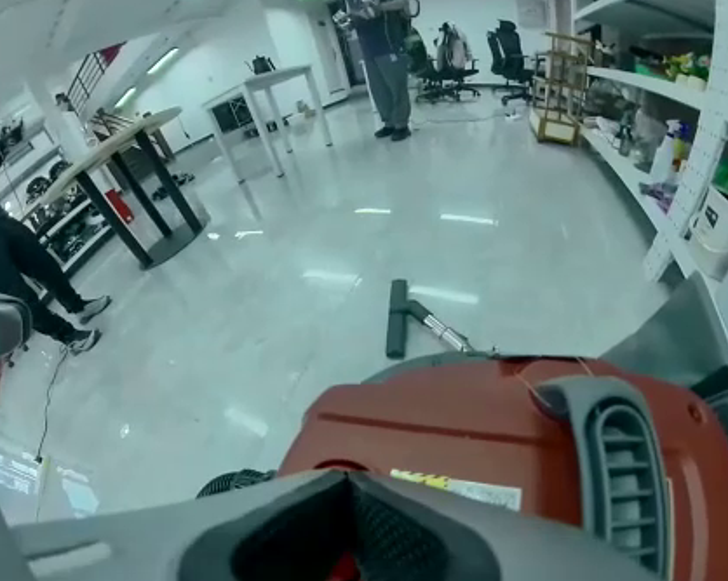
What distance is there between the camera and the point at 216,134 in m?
1.918

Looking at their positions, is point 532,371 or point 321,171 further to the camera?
point 321,171

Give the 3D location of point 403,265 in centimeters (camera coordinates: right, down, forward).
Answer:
(13.0, -8.5, 88.0)

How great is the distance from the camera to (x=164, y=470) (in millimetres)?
486

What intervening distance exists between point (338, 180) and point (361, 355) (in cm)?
130.6

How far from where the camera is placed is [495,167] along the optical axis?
54.94 inches

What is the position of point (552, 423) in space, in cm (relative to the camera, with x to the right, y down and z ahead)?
(8.4, 5.4, 9.1)

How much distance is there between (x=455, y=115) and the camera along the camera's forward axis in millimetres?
2659

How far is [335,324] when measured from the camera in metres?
0.742

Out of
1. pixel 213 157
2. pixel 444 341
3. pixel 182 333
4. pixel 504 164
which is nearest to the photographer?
pixel 444 341

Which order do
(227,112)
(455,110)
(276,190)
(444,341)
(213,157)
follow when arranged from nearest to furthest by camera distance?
1. (444,341)
2. (276,190)
3. (455,110)
4. (213,157)
5. (227,112)

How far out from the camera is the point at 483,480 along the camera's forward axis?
85 millimetres

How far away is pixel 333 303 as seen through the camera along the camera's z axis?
2.647 ft

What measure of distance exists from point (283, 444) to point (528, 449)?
56.4cm

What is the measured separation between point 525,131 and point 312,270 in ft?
7.422

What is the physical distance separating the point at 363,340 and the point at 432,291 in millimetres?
256

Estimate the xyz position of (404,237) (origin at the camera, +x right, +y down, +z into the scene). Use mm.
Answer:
(154, -202, 1001)

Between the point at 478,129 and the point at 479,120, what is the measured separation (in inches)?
15.80

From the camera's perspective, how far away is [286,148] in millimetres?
2639

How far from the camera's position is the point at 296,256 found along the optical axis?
1053 mm

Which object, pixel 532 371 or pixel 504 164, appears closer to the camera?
pixel 532 371

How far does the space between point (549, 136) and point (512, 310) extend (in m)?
1.842

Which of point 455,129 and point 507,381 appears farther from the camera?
point 455,129
